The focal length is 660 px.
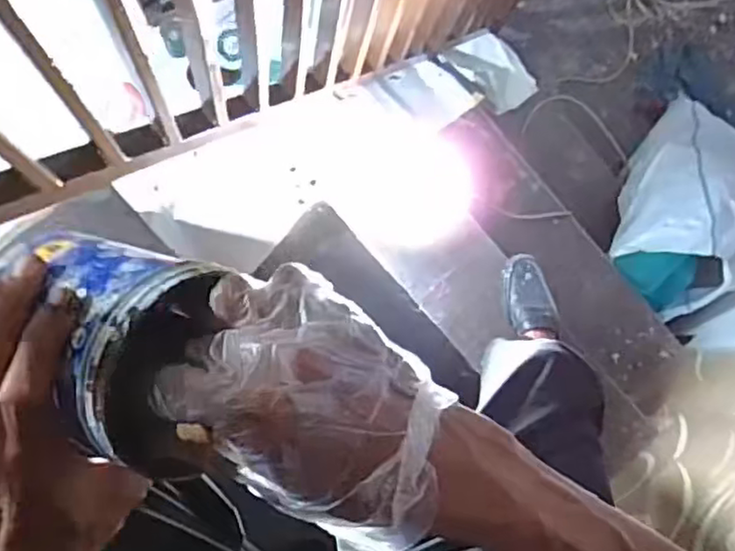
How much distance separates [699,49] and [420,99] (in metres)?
1.111

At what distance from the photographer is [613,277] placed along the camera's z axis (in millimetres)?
1508

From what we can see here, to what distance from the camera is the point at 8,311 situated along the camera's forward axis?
1.090ft

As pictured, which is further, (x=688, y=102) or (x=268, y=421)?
(x=688, y=102)

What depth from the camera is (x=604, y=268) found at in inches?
59.48

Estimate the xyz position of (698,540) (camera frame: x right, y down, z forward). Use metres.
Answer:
(0.475, 0.379, 0.914)

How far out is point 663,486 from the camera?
109.5cm

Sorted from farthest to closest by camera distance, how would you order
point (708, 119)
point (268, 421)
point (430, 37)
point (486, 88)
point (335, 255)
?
point (708, 119)
point (486, 88)
point (430, 37)
point (335, 255)
point (268, 421)

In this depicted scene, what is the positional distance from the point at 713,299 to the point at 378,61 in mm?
940

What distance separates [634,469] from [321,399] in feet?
3.596

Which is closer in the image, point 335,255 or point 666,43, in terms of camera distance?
point 335,255

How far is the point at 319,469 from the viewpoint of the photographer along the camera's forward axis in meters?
0.271

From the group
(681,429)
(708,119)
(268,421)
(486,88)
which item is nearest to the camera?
(268,421)

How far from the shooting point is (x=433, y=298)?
1247 millimetres

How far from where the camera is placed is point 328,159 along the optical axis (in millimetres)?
1212

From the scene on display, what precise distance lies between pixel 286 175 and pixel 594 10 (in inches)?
60.44

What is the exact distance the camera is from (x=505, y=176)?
1528 millimetres

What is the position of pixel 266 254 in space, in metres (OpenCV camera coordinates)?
(-0.148, -0.029, 0.993)

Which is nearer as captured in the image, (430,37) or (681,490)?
(681,490)

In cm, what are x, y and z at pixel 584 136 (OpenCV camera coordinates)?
(59.7, -37.8, 183.1)

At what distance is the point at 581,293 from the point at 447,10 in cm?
70.1

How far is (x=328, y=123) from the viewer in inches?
47.28

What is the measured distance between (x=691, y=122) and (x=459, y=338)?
1.100 meters
